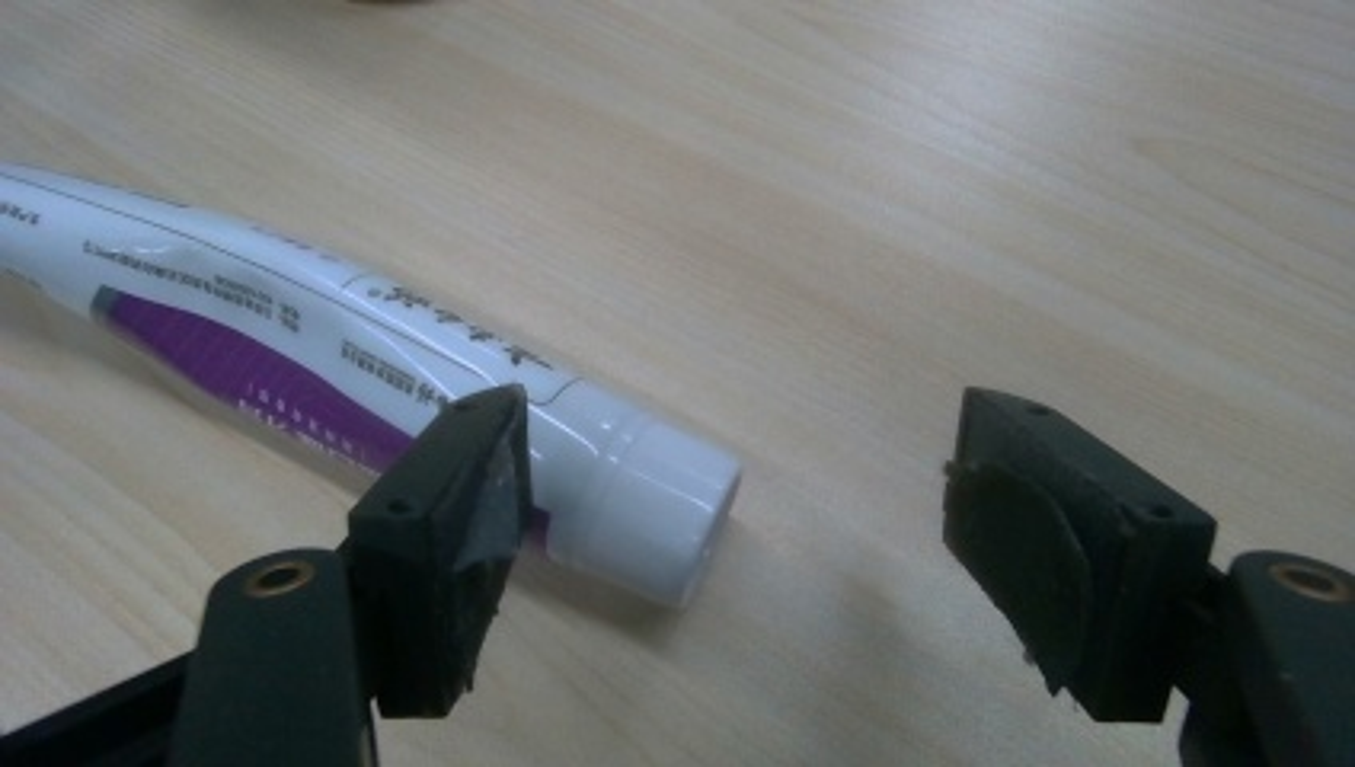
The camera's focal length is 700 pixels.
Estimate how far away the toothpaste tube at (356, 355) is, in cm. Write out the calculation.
True size ≈ 3.5 cm
Edges: (314, 446), (392, 281)
Size in the image = √((392 − 314)² + (446 − 281)²) = 183 px
Depth = focal length × true size ÷ size in the image = 700 × 3.5 ÷ 183 = 13.4 cm
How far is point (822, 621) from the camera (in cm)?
12.5
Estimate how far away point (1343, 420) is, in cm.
14.0
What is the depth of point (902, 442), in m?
0.140
